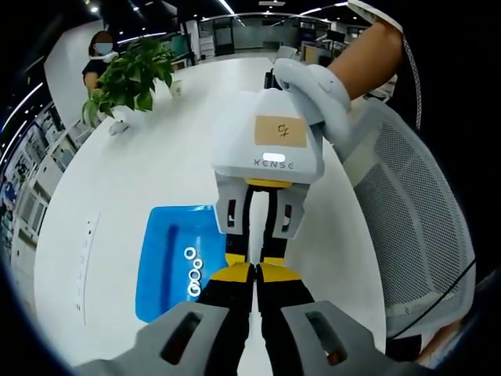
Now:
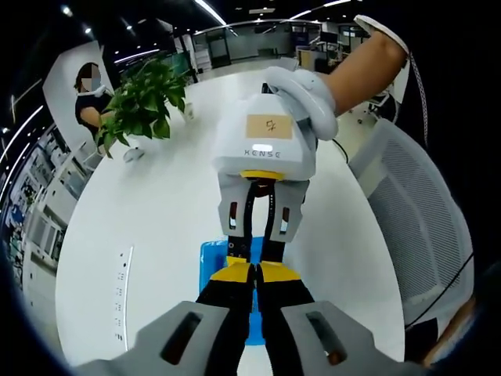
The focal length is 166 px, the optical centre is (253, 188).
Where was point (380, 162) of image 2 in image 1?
[371, 147]
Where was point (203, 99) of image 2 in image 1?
[196, 79]
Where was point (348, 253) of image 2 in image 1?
[322, 241]
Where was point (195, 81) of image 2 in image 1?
[192, 63]
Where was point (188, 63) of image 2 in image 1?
[187, 46]
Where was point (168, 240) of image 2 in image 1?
[130, 208]
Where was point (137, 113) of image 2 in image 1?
[122, 85]
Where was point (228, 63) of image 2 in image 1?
[232, 51]
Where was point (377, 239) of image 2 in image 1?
[360, 229]
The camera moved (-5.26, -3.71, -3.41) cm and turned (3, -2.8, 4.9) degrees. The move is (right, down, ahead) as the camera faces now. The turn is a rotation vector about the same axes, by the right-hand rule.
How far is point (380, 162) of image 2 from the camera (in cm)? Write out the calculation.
In image 1: (371, 147)
Lens distortion: too large to triangulate
Depth ~ 31.2 cm
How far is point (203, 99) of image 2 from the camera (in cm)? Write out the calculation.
In image 1: (196, 79)
Lens distortion: too large to triangulate
Depth ~ 89.6 cm
